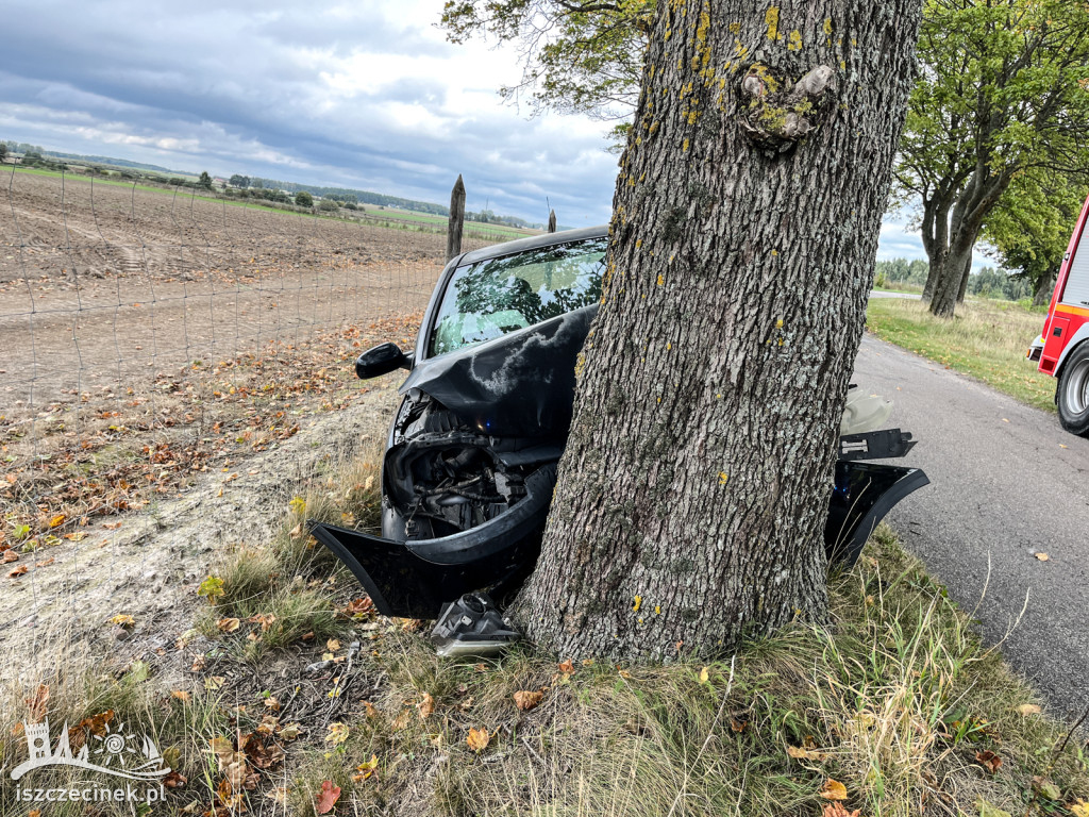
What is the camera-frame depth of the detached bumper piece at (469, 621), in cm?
248.0
